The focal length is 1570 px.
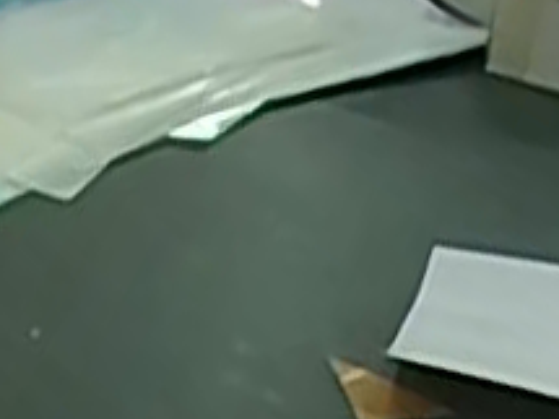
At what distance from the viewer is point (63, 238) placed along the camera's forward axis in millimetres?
633

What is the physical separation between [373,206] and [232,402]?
17.0cm

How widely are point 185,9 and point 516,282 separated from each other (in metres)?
0.345

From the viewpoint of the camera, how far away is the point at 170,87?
81.3cm

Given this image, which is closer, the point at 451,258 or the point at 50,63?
the point at 451,258

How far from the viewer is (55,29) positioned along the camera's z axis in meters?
0.840

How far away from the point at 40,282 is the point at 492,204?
0.203 m

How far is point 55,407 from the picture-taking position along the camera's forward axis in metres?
0.522

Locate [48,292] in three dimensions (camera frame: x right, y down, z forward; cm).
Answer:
(-8.5, 3.0, 58.7)

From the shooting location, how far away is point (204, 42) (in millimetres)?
853

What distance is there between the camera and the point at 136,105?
0.784 metres

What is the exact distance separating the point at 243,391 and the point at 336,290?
0.083 meters

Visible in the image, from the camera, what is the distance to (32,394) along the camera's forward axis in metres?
0.526

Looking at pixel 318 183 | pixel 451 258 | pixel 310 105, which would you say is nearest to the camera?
pixel 451 258

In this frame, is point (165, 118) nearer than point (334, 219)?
No

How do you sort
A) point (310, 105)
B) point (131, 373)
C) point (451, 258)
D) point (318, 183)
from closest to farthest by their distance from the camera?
point (131, 373) < point (451, 258) < point (318, 183) < point (310, 105)

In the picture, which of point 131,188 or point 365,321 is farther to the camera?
point 131,188

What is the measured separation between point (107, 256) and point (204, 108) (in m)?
0.206

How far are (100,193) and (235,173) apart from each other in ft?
0.220

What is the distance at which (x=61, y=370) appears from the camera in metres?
0.541

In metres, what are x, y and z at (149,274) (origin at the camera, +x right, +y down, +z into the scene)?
(-0.049, 0.025, 0.606)

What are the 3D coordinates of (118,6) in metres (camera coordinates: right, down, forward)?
(-0.091, -0.115, 0.895)

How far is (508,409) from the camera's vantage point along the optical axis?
0.529 m
